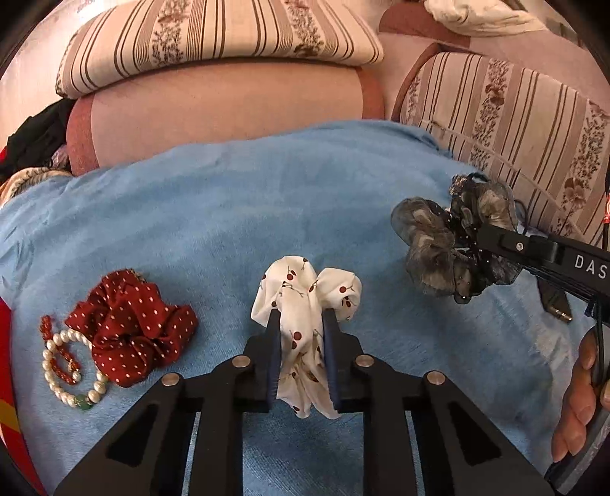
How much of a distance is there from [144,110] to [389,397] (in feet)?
1.72

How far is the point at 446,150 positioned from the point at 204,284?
0.60 m

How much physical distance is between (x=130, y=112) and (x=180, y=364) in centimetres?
46.4

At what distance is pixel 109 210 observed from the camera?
206 millimetres

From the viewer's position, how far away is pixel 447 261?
0.14 metres

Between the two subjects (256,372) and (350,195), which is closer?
(256,372)

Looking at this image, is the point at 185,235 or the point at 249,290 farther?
the point at 185,235

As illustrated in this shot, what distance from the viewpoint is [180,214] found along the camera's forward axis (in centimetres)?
21.2

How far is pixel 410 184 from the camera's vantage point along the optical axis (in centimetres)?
31.2

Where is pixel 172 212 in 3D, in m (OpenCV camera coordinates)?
(-0.136, -0.045, 0.214)

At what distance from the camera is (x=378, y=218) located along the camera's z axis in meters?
0.24

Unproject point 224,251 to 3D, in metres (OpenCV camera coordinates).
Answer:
(-0.064, -0.004, 0.184)

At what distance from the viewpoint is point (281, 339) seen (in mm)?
98

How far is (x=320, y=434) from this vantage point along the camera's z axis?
0.10m

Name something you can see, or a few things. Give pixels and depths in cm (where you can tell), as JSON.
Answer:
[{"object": "white cherry-print fabric scrunchie", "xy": [305, 305], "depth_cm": 10.4}, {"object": "dark red white-dotted fabric scrunchie", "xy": [132, 326], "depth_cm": 10.3}, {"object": "grey-brown sheer fabric scrunchie", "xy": [435, 248], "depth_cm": 14.0}, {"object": "light blue fleece blanket", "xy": [229, 214], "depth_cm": 21.8}, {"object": "white pearl bead bracelet", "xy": [67, 366]}, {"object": "small red bead bracelet", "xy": [46, 327]}]

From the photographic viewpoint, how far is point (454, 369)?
130 mm

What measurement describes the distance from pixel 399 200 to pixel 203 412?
0.29 m

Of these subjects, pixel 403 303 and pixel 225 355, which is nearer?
pixel 225 355
